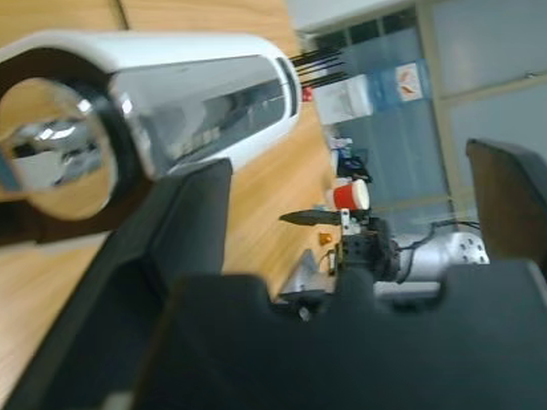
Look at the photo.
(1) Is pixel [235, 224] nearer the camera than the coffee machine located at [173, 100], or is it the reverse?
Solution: The coffee machine located at [173, 100]
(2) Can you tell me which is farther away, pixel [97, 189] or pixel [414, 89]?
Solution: Pixel [414, 89]
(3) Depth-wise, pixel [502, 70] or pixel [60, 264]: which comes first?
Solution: Pixel [60, 264]
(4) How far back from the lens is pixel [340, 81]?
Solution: Approximately 242.0 centimeters
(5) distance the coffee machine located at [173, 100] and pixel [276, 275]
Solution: Approximately 54.6 centimeters
